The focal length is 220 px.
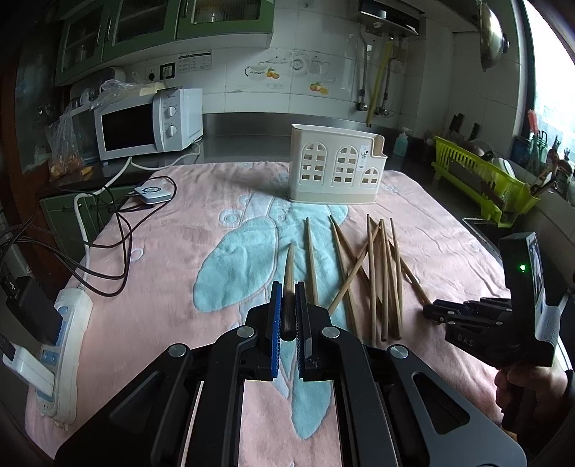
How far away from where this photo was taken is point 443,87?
2.681 ft

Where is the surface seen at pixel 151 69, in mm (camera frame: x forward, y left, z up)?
(740, 720, 849)

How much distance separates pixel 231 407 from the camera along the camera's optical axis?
40 millimetres

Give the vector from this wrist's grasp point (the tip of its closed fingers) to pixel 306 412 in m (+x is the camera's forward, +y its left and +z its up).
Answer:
(0.011, -0.014, -0.117)

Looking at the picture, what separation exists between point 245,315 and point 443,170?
90.4 centimetres

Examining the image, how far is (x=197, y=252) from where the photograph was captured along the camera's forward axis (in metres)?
0.29

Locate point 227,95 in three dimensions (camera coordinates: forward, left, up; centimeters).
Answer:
(92.9, 31.3, 68.9)

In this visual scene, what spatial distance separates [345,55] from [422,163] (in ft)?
2.29

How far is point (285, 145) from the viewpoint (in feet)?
2.90

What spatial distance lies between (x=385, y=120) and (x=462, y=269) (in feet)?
3.57

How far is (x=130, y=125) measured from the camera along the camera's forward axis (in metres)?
0.62

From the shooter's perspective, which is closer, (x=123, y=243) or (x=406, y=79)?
(x=123, y=243)

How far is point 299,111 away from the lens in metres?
1.03

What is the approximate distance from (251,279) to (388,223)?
27.9 centimetres

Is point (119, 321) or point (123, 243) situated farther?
point (123, 243)

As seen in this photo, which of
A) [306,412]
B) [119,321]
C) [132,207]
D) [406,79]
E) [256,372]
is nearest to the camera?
[256,372]

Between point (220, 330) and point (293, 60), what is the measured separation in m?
1.17

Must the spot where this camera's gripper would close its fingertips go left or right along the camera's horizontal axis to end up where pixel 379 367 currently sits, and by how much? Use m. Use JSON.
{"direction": "right", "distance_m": 0.030}

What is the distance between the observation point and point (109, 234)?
295 millimetres

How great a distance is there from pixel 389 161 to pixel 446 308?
0.83 metres

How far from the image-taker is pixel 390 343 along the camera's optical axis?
199 mm

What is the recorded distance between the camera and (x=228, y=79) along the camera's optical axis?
2.888ft

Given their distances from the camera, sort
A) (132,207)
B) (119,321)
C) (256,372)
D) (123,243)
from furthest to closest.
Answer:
(132,207) > (123,243) > (119,321) > (256,372)

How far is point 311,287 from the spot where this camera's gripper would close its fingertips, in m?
0.13

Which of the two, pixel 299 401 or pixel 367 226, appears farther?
pixel 367 226

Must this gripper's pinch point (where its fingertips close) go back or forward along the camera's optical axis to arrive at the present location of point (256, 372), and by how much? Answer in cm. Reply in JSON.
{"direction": "back", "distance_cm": 6.9}

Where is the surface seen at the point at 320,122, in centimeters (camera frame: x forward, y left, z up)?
(106.3, -16.3, 58.2)
